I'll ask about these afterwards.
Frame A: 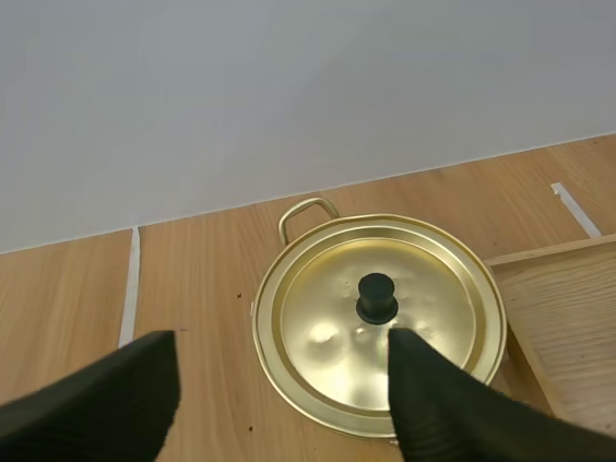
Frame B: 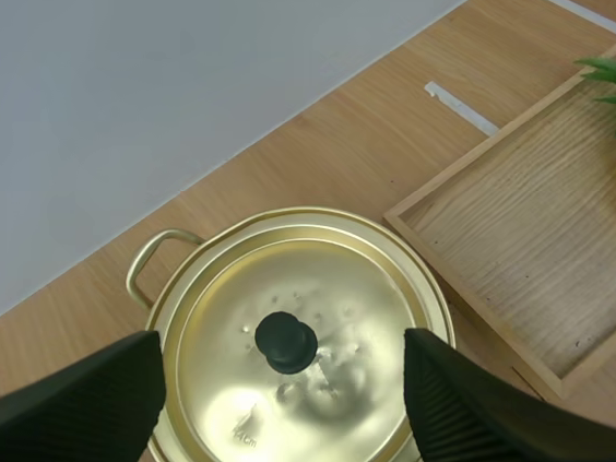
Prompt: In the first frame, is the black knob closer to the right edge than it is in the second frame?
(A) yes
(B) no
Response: A

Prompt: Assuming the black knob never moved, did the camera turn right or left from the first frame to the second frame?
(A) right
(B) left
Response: A

